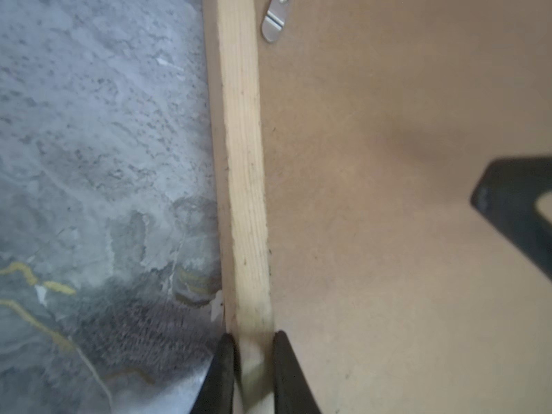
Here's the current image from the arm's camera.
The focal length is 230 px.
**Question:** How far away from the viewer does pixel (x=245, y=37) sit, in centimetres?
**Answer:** Approx. 8.4 centimetres

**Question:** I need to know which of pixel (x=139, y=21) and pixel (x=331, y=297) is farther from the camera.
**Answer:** Pixel (x=331, y=297)

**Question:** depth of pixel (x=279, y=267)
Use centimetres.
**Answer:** Approx. 10.9 centimetres

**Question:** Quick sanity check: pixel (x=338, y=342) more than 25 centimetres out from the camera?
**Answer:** No

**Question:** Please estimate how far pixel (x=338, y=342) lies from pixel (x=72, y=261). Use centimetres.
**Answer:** Approx. 12.5 centimetres

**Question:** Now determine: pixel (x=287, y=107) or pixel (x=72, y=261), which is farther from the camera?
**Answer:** Pixel (x=287, y=107)

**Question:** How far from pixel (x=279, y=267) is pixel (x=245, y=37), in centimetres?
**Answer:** Approx. 8.8 centimetres

